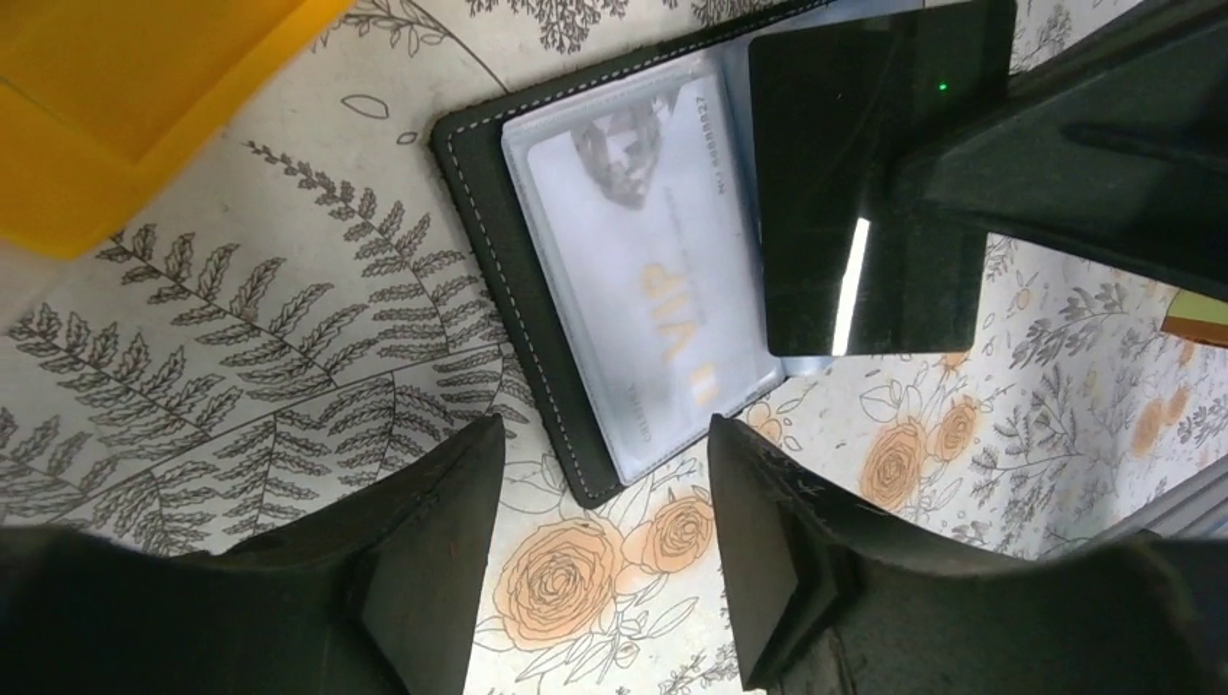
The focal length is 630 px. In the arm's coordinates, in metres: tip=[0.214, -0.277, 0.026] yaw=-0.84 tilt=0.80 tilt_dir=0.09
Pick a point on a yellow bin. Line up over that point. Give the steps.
Yellow bin: at (129, 73)
Spot straight below the gripper: (587, 419)
Error right in the image ≈ -0.080 m
Error up in the image ≈ 0.070 m
Image right, in the arm's axes = (cos(yaw), sin(yaw)) = (cos(-0.84), sin(-0.84)) = (0.667, -0.745)
Image up, in the arm's axes = (-sin(yaw), cos(yaw)) = (0.745, 0.667)
Move = error right × image right + error up × image up = -0.080 × (0.667, -0.745) + 0.070 × (0.745, 0.667) = (-0.001, 0.106) m
Target = tip + move = (0.214, -0.277) + (-0.001, 0.106) = (0.213, -0.171) m
Length of the move = √((-0.001)² + 0.106²) = 0.106 m
Lined up to begin with (within 0.02 m)? 0.106 ≥ 0.02, so no
